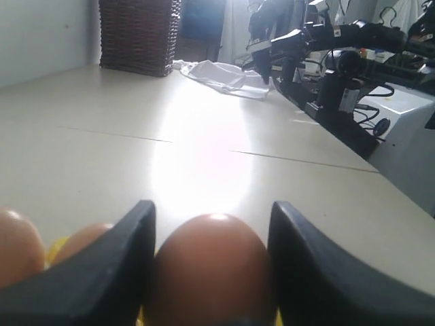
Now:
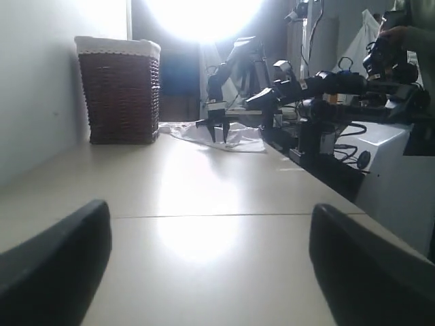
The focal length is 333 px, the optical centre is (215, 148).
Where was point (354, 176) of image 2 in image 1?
[368, 141]
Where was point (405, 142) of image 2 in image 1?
[430, 115]
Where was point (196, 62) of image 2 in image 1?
[221, 7]
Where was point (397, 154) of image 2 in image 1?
[418, 126]
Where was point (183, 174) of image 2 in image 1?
[191, 109]
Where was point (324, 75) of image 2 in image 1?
[362, 24]
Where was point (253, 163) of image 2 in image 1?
[264, 111]
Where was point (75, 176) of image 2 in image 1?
[79, 94]
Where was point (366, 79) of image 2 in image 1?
[407, 36]
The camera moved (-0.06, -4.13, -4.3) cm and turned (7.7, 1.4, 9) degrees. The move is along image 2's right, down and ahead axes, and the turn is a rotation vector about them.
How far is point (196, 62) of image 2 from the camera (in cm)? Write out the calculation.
Same point in image 1: (221, 7)
Lens distortion: small
Without the rotation = (221, 7) rotated by (-7.7, -1.4, -9) degrees = (195, 58)
Shift in y = 58 − 62 = -4 px, too small to triangulate
Depth by eye ≈ 308.0 cm
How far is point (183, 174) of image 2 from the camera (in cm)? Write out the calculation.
Same point in image 1: (191, 109)
Lens distortion: small
Without the rotation = (191, 109) rotated by (-7.7, -1.4, -9) degrees = (181, 159)
Shift in y = 159 − 174 = -15 px
Pixels from centre = 159 − 148 = 11 px
Depth = (focal length × move down − pixels from centre × move ahead) / shift = (333 × (-4.13) − 11 × (-4.3)) / (-15) = (-1375.29 − (-47.3)) / (-15) = -1327.99 / (-15) = 88.5 cm
